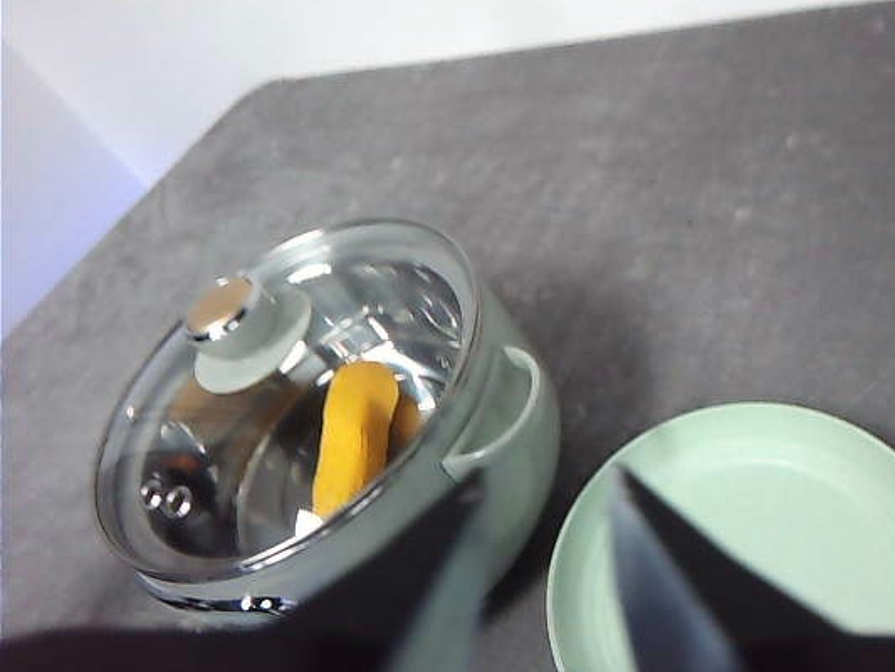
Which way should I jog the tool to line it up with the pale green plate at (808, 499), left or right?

Right.

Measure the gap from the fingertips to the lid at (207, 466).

Roughly 16 in.

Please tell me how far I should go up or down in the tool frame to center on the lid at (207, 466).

Down by 7 in.

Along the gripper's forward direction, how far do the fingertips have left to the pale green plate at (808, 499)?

Roughly 9 in.

